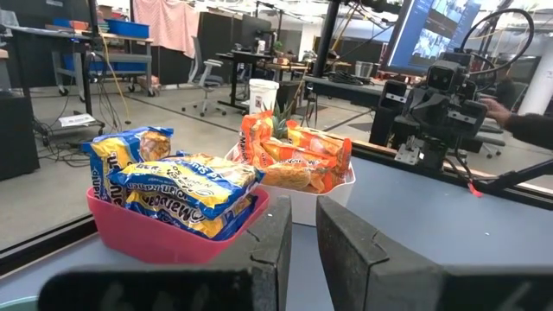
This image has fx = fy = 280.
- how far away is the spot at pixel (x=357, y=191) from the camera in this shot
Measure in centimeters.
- About 55.6 cm from the camera.
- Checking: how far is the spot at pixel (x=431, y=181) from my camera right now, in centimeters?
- The depth is 65.3 cm.
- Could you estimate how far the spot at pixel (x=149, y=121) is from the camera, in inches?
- Approximately 139.2 in.
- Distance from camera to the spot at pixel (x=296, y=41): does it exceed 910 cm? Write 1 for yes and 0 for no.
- 0
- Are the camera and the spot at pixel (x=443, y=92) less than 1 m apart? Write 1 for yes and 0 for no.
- 1
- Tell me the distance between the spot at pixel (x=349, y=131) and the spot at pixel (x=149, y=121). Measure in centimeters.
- 272.8 cm or so.
